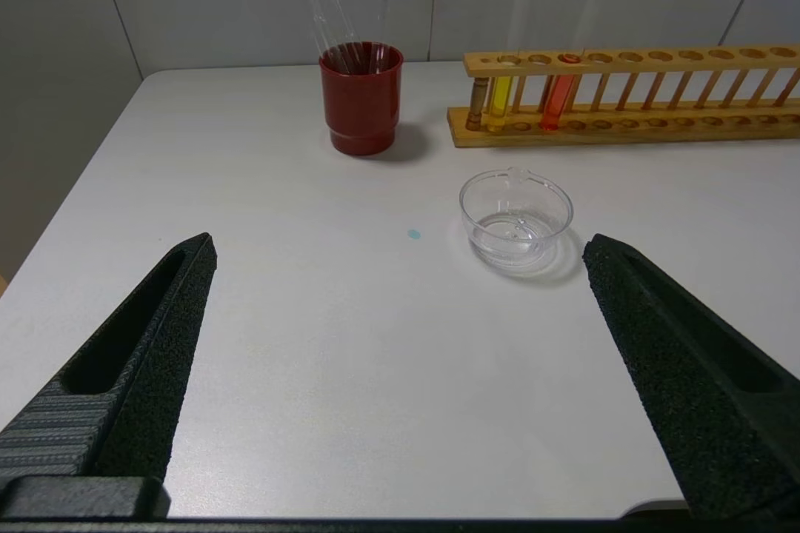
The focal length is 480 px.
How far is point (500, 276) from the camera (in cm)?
38.0
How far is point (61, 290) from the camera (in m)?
0.378
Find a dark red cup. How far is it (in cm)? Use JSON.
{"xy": [361, 95], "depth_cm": 44.7}
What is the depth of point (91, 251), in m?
0.408
